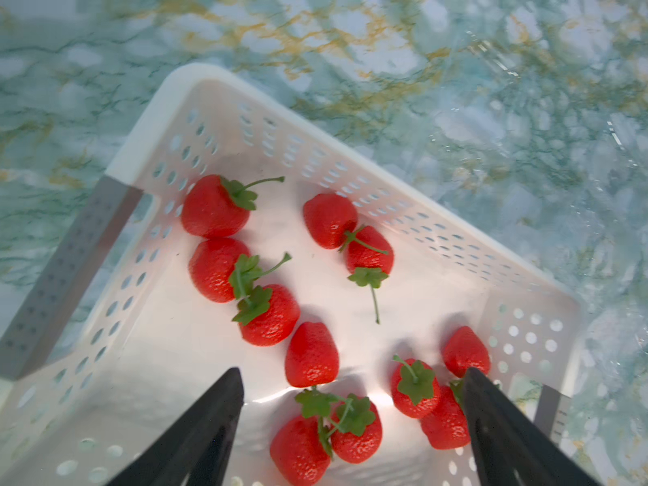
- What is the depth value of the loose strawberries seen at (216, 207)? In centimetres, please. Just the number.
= 18.0
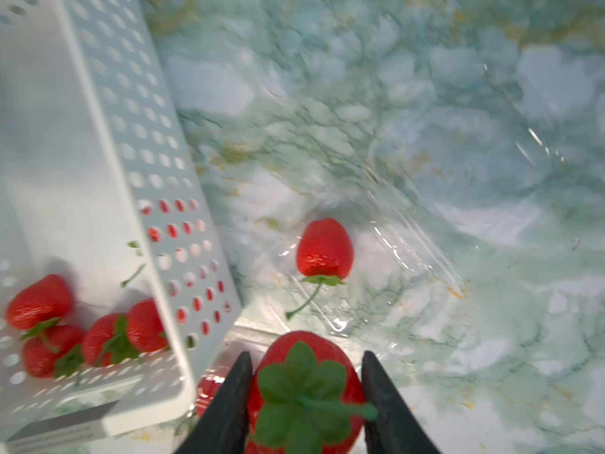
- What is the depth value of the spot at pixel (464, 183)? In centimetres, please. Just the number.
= 18.3
